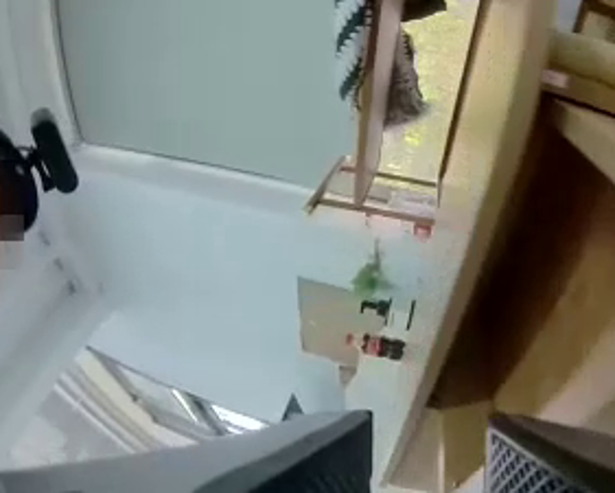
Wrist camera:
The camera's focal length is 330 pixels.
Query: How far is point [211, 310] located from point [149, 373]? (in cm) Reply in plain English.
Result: Point [149, 373] lies at a distance from point [211, 310] of about 194.4 centimeters.
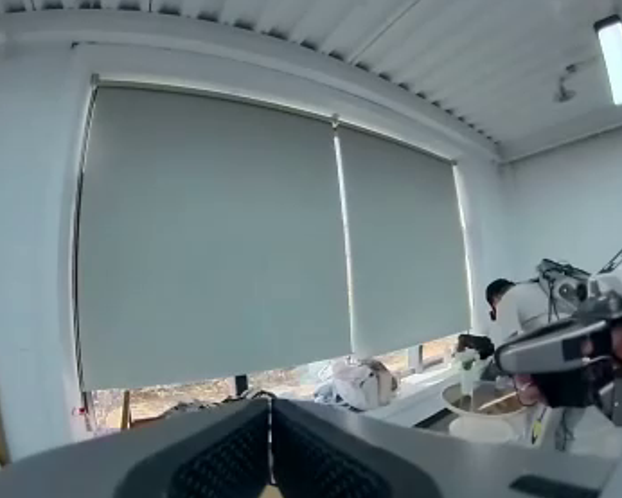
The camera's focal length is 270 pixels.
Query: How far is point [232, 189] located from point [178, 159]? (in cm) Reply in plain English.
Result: Point [178, 159] lies at a distance from point [232, 189] of about 37.4 centimeters.
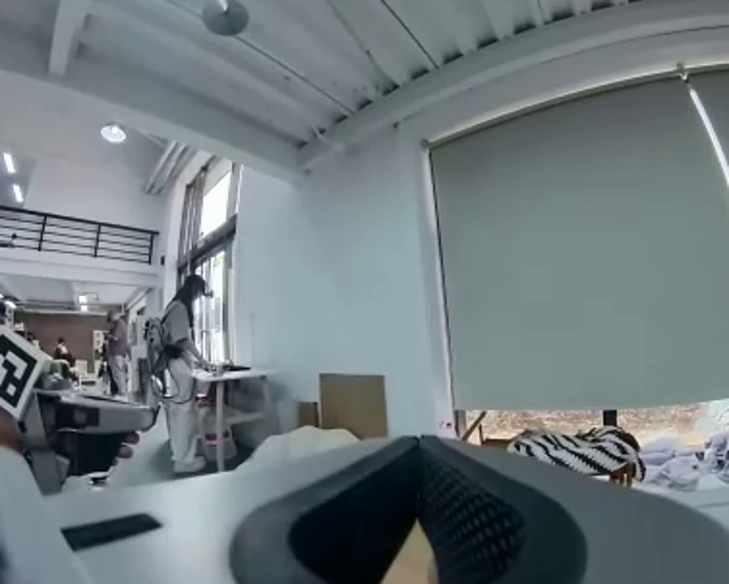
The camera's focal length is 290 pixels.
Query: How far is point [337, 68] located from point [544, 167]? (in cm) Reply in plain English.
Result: Point [544, 167] lies at a distance from point [337, 68] of about 143.0 centimeters.
